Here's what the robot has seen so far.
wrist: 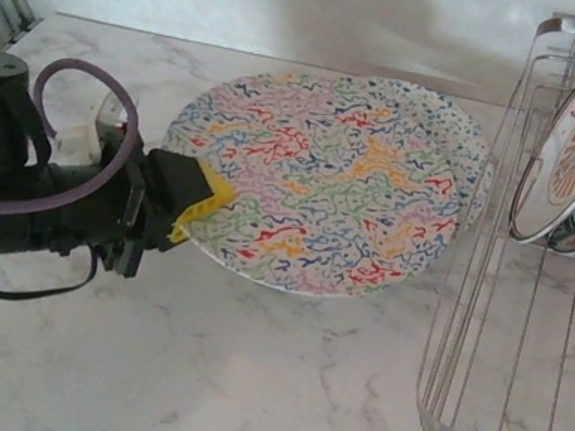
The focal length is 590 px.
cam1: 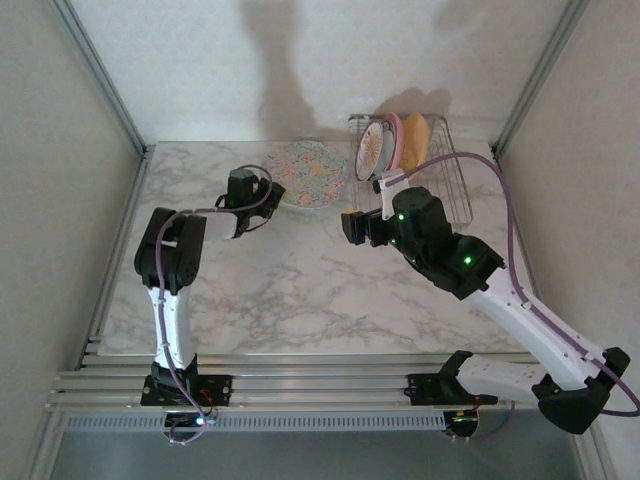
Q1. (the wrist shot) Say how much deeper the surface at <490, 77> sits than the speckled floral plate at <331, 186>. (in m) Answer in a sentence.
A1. From the viewpoint, the surface at <490, 77> is farther than the speckled floral plate at <331, 186> by approximately 0.094 metres.

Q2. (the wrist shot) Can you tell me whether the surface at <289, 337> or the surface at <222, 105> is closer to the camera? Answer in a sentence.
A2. Between the surface at <222, 105> and the surface at <289, 337>, the nearer to the camera turns out to be the surface at <289, 337>.

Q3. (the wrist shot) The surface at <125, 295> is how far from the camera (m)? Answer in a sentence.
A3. The picture puts the surface at <125, 295> at a depth of 0.510 metres.

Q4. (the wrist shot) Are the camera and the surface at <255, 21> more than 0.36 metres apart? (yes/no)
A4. yes

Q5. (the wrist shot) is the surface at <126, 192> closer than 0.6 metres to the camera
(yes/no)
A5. yes

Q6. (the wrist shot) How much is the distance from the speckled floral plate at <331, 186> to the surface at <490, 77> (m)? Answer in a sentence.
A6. The estimated distance from the surface at <490, 77> to the speckled floral plate at <331, 186> is 0.226 metres.

